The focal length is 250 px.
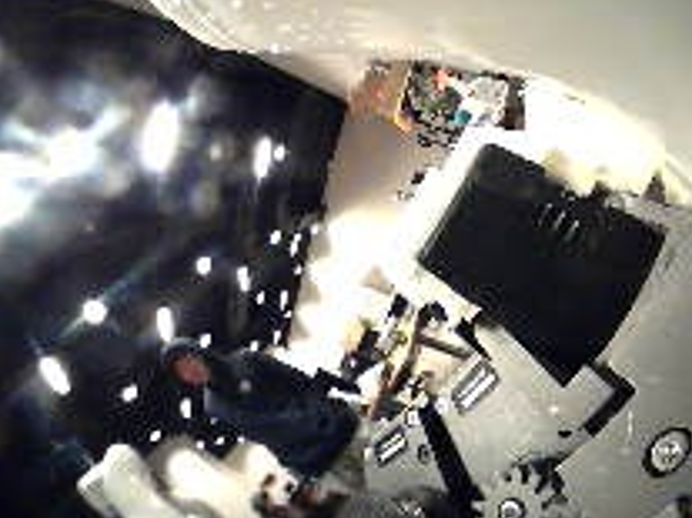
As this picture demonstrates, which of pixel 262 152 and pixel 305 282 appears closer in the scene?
pixel 262 152

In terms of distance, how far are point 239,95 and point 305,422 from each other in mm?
4024

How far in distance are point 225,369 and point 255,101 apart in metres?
3.890

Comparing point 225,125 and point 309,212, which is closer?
point 225,125

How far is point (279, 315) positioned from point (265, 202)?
3509 millimetres

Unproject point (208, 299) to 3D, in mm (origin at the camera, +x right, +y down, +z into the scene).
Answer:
(-2581, 845, 4571)

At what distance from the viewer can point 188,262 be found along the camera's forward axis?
3.835 meters

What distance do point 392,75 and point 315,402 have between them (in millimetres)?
2194

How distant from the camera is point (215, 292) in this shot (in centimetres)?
466.8

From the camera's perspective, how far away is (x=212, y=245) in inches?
163.48

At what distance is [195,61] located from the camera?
2.303m

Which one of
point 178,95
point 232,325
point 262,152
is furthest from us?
point 232,325

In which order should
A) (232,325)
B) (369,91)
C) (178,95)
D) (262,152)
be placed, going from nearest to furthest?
1. (369,91)
2. (178,95)
3. (262,152)
4. (232,325)

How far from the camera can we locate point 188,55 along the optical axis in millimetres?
2179

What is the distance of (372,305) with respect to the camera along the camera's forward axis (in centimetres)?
621.0

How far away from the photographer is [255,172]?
409.2 centimetres

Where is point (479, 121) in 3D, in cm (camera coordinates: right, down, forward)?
(58.7, -57.9, 89.6)

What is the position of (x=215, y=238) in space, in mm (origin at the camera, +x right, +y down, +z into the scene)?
(-2261, -268, 4158)

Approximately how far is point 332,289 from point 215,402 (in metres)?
5.667

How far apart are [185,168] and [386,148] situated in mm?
4319

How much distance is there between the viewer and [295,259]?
669.0cm

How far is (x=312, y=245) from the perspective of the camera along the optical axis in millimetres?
6883

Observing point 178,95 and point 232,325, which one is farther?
point 232,325
